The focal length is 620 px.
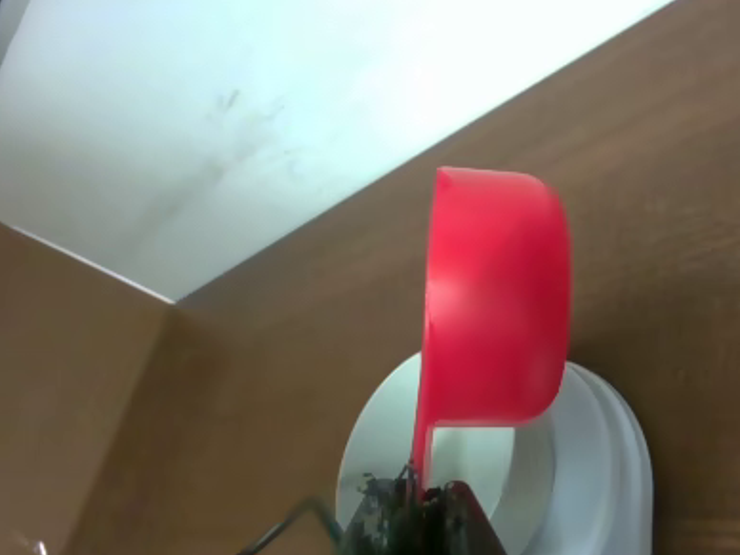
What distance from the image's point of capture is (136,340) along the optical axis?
3.468 ft

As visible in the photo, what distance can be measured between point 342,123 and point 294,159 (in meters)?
0.092

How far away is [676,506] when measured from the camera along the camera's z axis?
0.270 metres

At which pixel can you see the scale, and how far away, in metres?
(599,498), 0.263 metres

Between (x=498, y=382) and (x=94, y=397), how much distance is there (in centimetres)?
100.5

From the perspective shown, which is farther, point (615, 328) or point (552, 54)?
point (552, 54)

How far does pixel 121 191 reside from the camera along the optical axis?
864mm

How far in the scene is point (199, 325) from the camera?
0.933m

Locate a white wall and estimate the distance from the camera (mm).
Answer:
[399,56], 570 mm

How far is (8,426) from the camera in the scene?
919mm

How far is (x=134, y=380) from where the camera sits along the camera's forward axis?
1033mm

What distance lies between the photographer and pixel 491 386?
10.2 cm

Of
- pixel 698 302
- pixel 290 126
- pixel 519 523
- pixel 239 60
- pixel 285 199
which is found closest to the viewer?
pixel 519 523

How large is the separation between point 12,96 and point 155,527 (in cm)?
52.0

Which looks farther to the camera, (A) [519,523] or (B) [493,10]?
(B) [493,10]

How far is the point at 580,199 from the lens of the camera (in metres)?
0.425

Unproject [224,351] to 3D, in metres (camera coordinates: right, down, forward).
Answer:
(-0.182, 0.095, 0.806)

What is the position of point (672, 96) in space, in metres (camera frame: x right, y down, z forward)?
(0.206, -0.124, 0.404)

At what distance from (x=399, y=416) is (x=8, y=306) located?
0.833m

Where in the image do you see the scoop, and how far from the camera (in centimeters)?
[494,296], 10.2 centimeters
